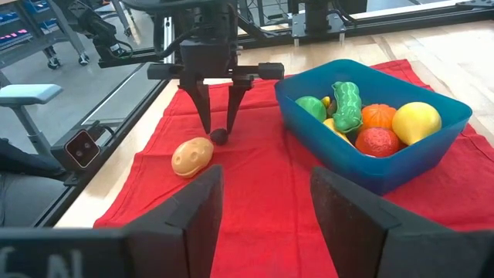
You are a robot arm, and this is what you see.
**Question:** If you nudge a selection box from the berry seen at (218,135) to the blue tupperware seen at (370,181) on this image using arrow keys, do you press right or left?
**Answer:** right

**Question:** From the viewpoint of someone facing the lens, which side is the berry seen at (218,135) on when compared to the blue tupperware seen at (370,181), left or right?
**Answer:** right

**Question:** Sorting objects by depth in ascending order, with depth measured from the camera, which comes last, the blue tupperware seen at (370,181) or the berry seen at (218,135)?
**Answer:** the berry

